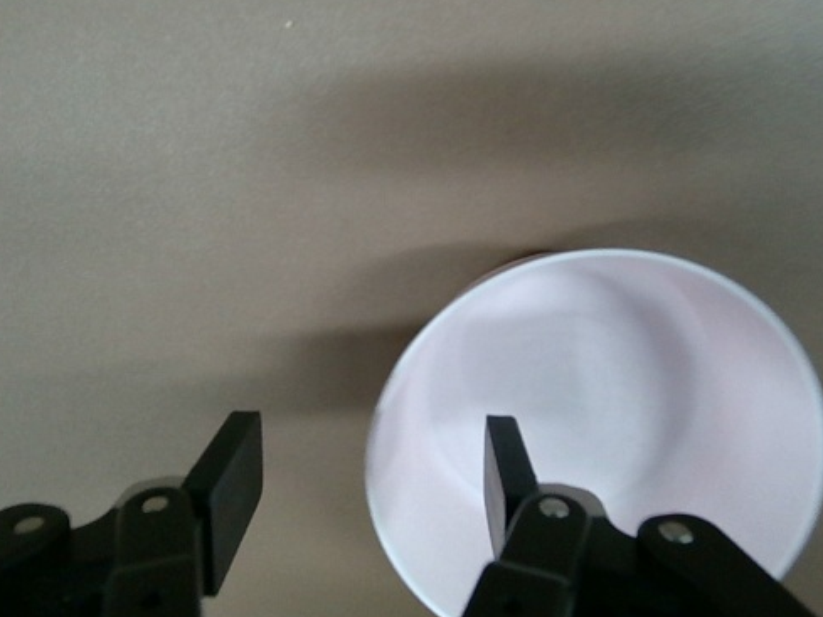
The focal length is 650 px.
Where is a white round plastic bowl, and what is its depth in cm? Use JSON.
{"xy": [660, 390], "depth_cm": 20.4}
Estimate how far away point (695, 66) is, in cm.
19.3
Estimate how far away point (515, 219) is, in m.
0.201
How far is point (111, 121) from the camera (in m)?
0.197
